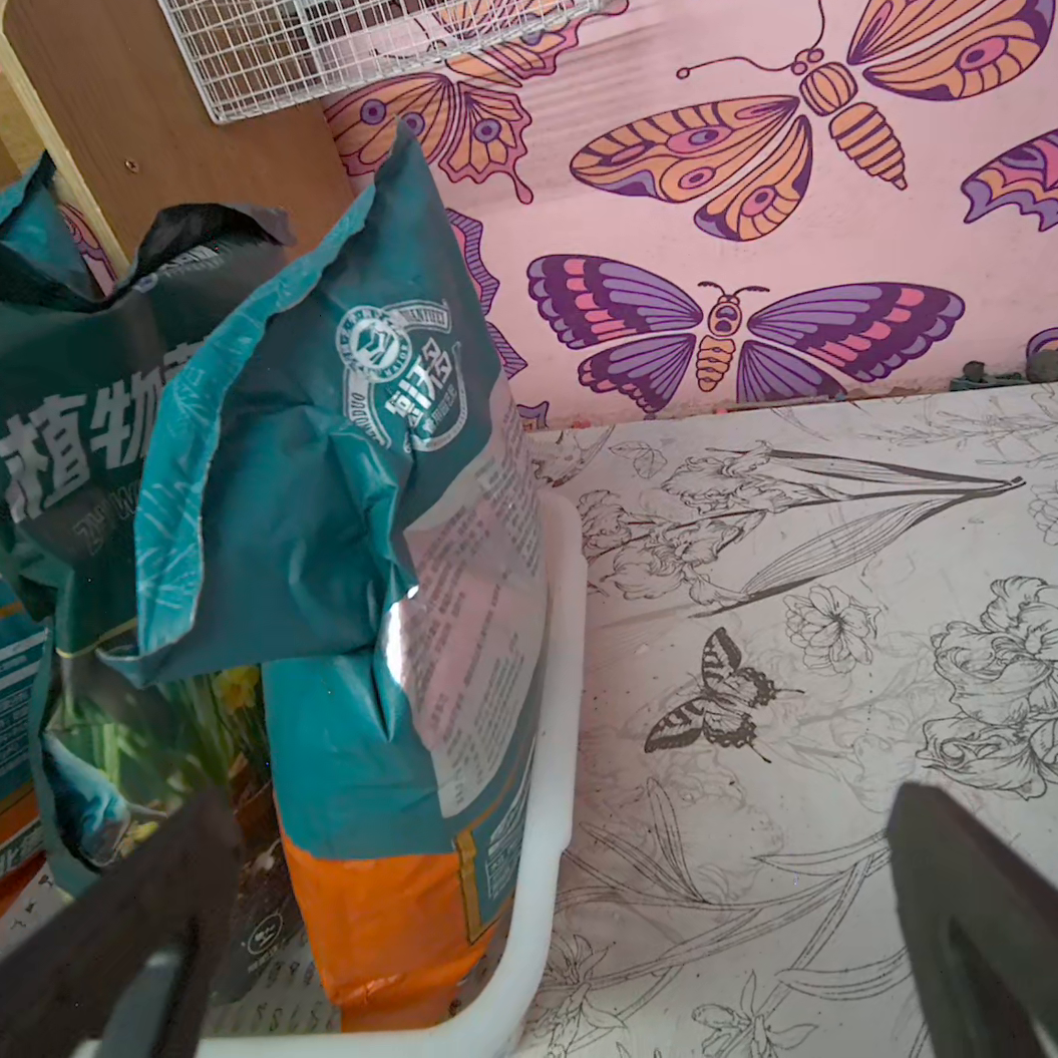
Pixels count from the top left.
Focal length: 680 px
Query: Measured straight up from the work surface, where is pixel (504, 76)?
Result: around 11.6 inches
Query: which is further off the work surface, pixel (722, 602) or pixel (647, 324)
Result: pixel (647, 324)
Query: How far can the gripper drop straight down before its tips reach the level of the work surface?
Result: around 9.5 inches
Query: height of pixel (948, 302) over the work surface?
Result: around 2.2 inches
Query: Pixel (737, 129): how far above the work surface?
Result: around 8.6 inches
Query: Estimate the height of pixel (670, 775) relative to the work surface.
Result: around 0.0 inches
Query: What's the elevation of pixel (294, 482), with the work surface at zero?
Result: around 9.9 inches
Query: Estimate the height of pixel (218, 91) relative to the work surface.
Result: around 13.4 inches
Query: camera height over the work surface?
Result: around 13.0 inches
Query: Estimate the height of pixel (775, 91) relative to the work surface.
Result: around 9.4 inches
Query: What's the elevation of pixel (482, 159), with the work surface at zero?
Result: around 9.5 inches
